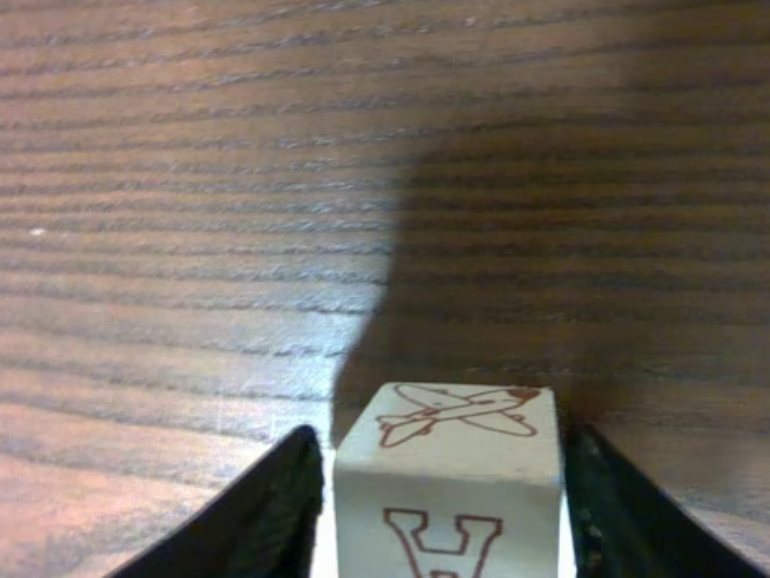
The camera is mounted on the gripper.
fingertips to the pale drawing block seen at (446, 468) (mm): 2 right, 20 up, 20 back
